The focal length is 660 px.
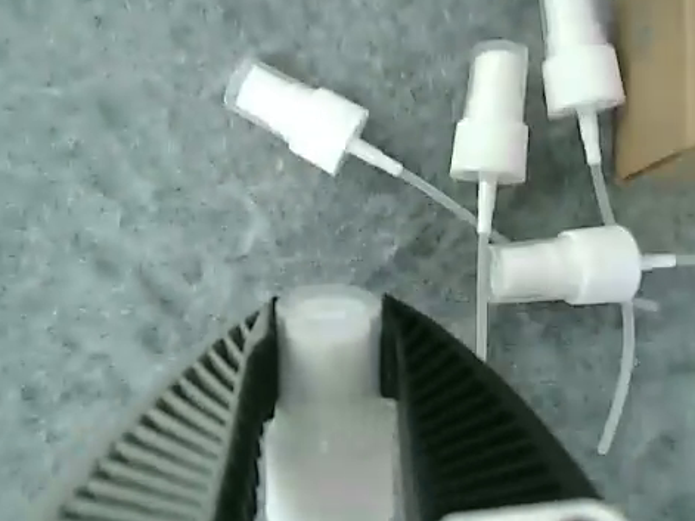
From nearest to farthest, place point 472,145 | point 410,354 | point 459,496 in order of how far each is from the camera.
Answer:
point 459,496
point 410,354
point 472,145

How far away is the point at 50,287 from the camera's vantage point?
0.225m

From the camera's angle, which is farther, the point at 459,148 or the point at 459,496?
the point at 459,148

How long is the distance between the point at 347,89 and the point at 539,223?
0.080m

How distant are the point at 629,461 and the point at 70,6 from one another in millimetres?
244

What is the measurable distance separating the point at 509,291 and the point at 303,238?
7.0cm

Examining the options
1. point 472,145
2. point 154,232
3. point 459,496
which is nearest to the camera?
point 459,496

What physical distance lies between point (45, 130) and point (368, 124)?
0.112 m

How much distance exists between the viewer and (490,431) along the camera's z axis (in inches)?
3.89

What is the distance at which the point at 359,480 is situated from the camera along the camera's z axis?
0.446 feet

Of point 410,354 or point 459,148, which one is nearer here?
point 410,354

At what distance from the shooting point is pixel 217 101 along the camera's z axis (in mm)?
232

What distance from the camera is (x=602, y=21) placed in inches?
8.20

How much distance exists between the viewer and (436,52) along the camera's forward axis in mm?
229

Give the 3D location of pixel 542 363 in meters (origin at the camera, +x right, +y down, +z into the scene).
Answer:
(0.062, 0.033, 0.210)

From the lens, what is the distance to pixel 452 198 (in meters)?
0.220

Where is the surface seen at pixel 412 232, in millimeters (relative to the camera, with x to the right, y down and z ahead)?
(21, -9, 219)

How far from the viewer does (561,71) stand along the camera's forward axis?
206mm

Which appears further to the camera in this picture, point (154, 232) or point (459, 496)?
point (154, 232)

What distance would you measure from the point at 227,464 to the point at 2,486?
0.159 metres

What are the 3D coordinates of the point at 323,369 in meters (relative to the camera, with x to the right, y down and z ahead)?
(-0.005, 0.021, 0.128)

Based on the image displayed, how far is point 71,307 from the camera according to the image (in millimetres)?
223

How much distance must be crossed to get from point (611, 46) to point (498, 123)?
4.7cm
